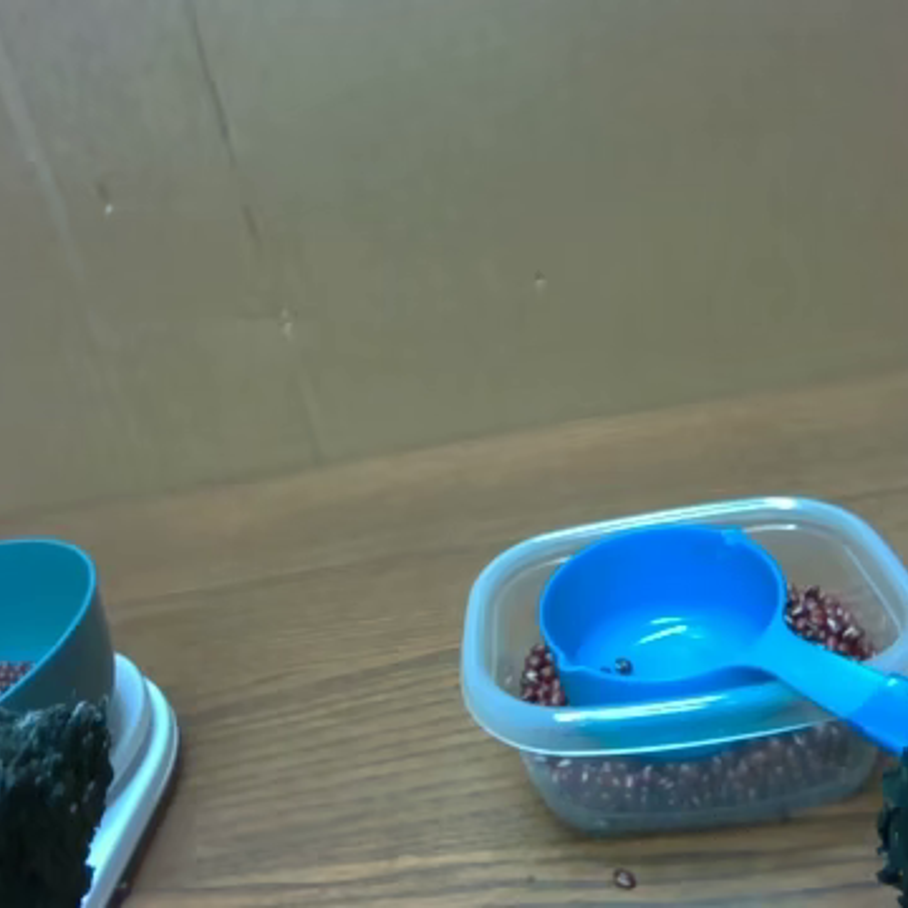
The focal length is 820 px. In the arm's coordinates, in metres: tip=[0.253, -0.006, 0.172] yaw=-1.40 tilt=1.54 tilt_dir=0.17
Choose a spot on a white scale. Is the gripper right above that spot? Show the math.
White scale: at (142, 720)
Where the gripper would land: below the picture
Gap right in the picture ≈ -0.192 m
Gap up in the picture ≈ 0.193 m
Picture right, in the arm's axes = (cos(yaw), sin(yaw)) = (cos(-1.40), sin(-1.40)) = (0.170, -0.985)
Picture up, in the arm's axes = (-sin(yaw), cos(yaw)) = (0.985, 0.170)
Move = gap right * picture right + gap up * picture up = -0.192 * (0.170, -0.985) + 0.193 * (0.985, 0.170) = (0.157, 0.222) m
Target = tip + move = (0.253, -0.006) + (0.157, 0.222) = (0.410, 0.216) m
Distance to move = sqrt(0.157^2 + 0.222^2) = 0.272 m
Lined up (within 0.02 m)? 0.272 >= 0.02, so no
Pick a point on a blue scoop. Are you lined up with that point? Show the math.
Blue scoop: at (662, 601)
Where the gripper would land: below the picture
Gap right in the picture ≈ 0.035 m
Gap up in the picture ≈ 0.205 m
Picture right, in the arm's axes = (cos(yaw), sin(yaw)) = (cos(-1.40), sin(-1.40)) = (0.170, -0.985)
Picture up, in the arm's axes = (-sin(yaw), cos(yaw)) = (0.985, 0.170)
Move = gap right * picture right + gap up * picture up = 0.035 * (0.170, -0.985) + 0.205 * (0.985, 0.170) = (0.208, 0.000) m
Target = tip + move = (0.253, -0.006) + (0.208, 0.000) = (0.461, -0.006) m
Distance to move = sqrt(0.208^2 + 0.000^2) = 0.208 m
Lined up (within 0.02 m)? 0.208 >= 0.02, so no
